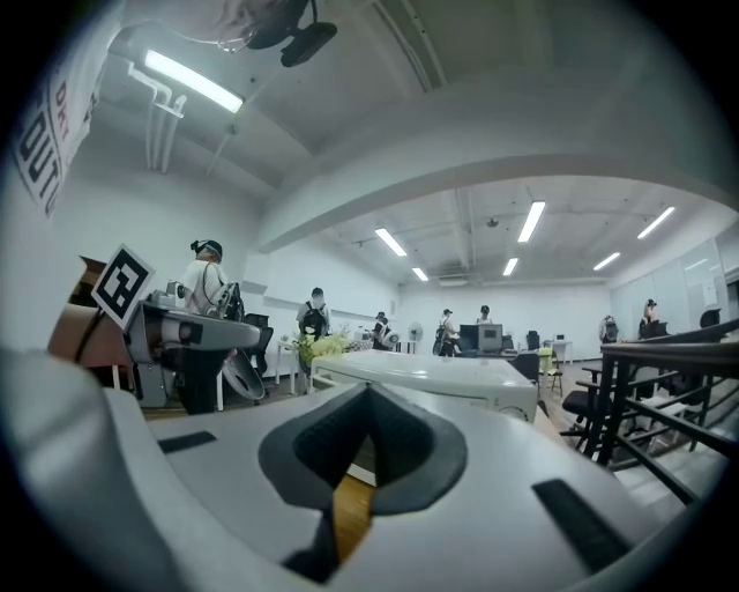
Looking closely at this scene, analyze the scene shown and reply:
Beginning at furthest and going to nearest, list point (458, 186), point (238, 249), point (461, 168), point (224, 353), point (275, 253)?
point (275, 253) > point (238, 249) > point (458, 186) > point (461, 168) > point (224, 353)

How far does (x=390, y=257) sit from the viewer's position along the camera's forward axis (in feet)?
16.60

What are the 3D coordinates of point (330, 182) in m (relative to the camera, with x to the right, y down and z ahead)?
(-0.440, -1.216, 1.633)

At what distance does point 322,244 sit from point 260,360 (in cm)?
263.6

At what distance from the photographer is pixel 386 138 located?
1.34m

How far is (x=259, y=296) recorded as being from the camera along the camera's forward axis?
8.215 ft

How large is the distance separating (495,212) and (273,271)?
4464mm

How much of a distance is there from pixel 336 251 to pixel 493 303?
4790 millimetres

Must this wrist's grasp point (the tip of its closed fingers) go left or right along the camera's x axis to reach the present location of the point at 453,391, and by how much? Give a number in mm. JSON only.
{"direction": "right", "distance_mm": 123}

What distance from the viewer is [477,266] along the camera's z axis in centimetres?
503.6

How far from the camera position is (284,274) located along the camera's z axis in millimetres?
2933

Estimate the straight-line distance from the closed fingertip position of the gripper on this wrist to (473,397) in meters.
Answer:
0.20

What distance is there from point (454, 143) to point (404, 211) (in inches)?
89.31

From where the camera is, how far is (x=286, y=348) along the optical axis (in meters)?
2.74

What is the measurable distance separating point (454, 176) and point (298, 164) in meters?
2.29

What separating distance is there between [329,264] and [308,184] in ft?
6.81

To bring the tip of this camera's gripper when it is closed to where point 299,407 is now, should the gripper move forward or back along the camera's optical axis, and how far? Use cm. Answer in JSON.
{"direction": "back", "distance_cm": 3.6}

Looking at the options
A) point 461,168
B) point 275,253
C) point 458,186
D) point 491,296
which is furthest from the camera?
point 491,296

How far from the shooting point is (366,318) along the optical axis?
15.714 ft

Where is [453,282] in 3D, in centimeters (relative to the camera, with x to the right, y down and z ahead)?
(260.1, -43.4, 526.9)

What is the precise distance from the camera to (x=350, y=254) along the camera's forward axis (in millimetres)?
4391

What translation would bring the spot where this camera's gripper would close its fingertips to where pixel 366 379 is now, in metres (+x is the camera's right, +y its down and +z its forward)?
(-0.003, 0.096, 0.186)

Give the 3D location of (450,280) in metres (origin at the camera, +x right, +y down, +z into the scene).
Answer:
(2.554, -0.514, 5.338)

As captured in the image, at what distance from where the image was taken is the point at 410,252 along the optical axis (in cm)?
487.2

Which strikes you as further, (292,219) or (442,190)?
(292,219)

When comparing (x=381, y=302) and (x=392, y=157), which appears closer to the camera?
(x=392, y=157)
